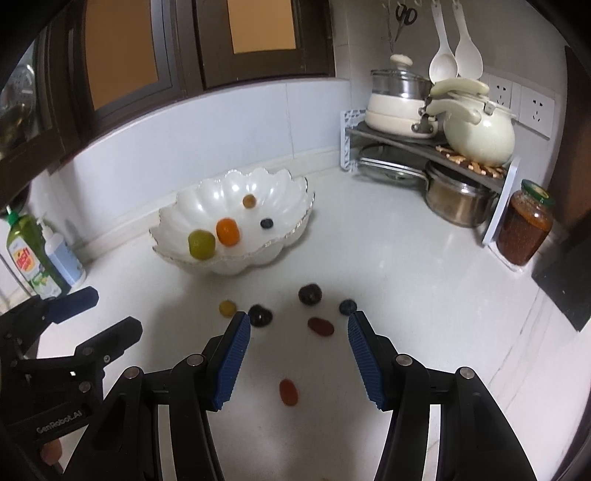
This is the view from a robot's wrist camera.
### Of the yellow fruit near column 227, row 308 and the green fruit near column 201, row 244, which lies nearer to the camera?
yellow fruit

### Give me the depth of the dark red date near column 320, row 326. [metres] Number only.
0.248

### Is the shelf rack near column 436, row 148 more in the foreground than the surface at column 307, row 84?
yes

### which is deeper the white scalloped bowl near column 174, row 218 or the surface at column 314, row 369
white scalloped bowl near column 174, row 218

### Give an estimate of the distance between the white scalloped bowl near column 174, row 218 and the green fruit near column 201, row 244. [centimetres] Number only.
12.1

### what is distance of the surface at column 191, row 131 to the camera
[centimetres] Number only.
38.9

